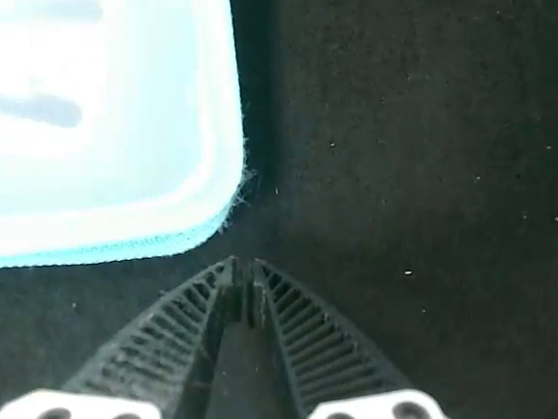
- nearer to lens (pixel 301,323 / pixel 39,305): pixel 301,323
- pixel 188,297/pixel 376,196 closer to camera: pixel 188,297
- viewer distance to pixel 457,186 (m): 0.148
